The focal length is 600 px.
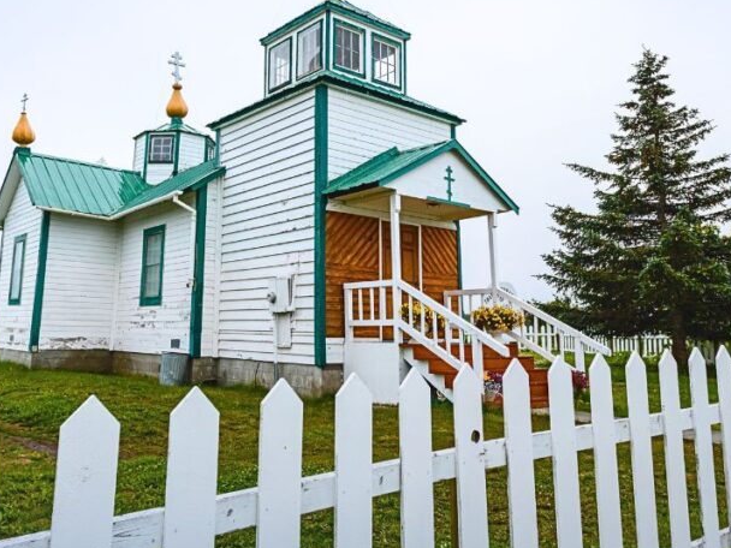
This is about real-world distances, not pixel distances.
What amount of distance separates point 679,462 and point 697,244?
13.9 m

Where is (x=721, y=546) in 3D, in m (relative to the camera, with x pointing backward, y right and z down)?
(-3.14, 1.80, 1.35)

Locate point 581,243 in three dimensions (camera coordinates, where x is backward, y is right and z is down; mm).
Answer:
(-19049, 6927, -1018)

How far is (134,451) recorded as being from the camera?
262 inches

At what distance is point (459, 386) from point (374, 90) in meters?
10.1

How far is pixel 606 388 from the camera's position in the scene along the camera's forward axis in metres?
2.81

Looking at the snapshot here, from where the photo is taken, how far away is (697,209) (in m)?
18.0

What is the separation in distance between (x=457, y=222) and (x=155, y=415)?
283 inches

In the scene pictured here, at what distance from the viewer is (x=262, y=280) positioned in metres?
12.0

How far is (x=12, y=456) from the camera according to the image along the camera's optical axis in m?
6.38

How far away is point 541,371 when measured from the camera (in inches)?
386

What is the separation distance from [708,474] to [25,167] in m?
17.7

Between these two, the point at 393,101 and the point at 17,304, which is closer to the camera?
the point at 393,101

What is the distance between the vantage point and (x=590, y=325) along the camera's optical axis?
18400 millimetres

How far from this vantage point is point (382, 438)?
6922 millimetres

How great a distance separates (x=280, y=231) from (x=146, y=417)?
453cm

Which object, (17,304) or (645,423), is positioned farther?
(17,304)

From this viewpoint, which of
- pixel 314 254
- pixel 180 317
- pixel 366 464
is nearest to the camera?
pixel 366 464

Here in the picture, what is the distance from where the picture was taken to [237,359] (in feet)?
40.8

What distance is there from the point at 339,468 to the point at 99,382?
38.1 feet

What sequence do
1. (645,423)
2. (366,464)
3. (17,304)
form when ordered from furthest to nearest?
1. (17,304)
2. (645,423)
3. (366,464)

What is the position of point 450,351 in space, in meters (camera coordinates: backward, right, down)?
(-9.71, 1.36, 1.19)

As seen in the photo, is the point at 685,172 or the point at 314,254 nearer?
the point at 314,254
